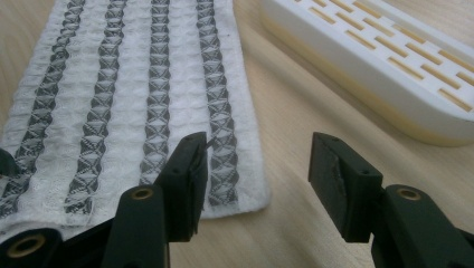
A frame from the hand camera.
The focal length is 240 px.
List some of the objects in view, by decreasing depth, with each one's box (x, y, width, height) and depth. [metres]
striped white towel: [0, 0, 269, 241], 0.146 m
white slotted plastic box: [260, 0, 214, 146], 0.136 m

